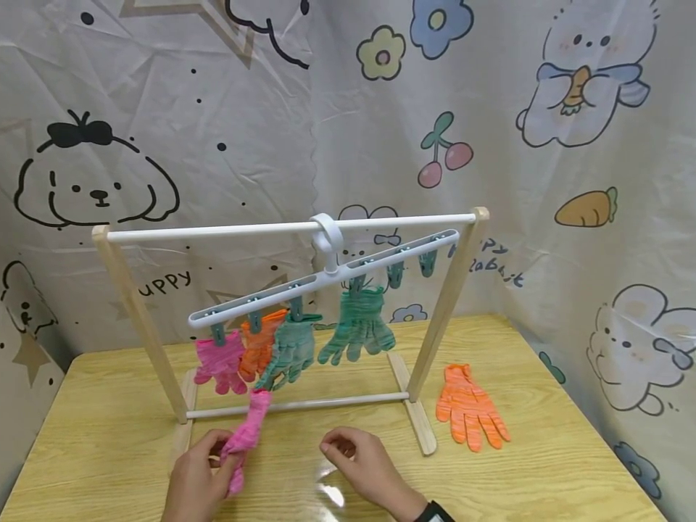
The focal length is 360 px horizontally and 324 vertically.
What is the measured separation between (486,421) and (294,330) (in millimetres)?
437

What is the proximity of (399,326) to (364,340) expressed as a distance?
0.27 meters

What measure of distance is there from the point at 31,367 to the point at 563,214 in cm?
100.0

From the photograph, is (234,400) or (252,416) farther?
(234,400)

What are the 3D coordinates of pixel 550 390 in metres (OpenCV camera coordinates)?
(0.403, 0.289, 0.769)

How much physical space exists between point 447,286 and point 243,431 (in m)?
0.35

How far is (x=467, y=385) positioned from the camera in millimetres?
748

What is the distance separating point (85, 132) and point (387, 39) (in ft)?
1.42

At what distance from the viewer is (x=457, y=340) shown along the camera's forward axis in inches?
34.37

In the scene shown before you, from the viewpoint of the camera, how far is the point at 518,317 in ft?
2.91

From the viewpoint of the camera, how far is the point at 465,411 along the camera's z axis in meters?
0.71

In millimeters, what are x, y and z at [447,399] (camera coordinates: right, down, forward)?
(190, 298, 720)

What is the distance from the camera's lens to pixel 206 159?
1.752 feet

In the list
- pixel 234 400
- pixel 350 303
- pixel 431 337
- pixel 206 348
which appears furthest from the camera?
pixel 234 400

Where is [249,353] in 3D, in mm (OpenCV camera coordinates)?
(-143, 149, 511)

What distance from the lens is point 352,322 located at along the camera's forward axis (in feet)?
1.84

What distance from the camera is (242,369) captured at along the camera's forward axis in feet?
1.79

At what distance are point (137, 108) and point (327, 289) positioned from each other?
0.50 meters

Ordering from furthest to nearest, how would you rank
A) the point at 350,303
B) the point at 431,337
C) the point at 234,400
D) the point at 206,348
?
the point at 234,400 → the point at 431,337 → the point at 350,303 → the point at 206,348

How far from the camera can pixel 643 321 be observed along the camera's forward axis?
607mm

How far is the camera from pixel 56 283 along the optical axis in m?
0.61

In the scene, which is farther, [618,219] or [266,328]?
[618,219]
